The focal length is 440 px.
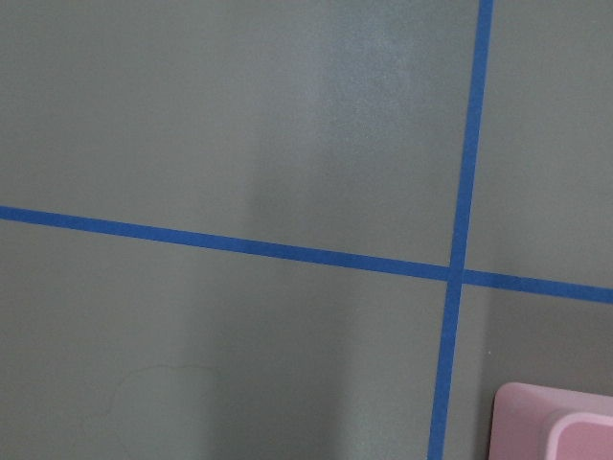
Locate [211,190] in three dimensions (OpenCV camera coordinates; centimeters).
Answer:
(-7.1, -2.8, 32.8)

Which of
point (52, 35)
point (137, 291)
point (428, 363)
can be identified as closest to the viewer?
point (428, 363)

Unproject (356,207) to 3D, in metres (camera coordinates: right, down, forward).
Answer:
(0.035, -0.015, 0.317)

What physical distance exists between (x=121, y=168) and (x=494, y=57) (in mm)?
287

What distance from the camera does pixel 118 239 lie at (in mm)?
331

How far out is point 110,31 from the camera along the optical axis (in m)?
0.347

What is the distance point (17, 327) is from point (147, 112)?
18.8 centimetres

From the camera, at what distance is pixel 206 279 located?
0.322 metres

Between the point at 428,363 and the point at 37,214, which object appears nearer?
the point at 428,363

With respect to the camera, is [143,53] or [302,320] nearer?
[302,320]

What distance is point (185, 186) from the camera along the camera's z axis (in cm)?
33.0

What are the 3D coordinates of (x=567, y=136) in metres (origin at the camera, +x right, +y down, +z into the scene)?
(0.181, -0.064, 0.309)

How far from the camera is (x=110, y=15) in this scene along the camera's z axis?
348 millimetres

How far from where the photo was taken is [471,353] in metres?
0.300

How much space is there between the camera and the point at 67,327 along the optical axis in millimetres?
327

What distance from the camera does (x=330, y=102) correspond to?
0.326m

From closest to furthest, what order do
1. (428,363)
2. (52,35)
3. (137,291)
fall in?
(428,363)
(137,291)
(52,35)

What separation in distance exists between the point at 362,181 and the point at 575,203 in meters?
0.146

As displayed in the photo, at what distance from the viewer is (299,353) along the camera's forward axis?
311 mm

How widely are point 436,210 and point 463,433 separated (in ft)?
0.497

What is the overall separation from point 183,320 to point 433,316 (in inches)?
6.97

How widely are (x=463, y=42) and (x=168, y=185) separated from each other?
24.1cm
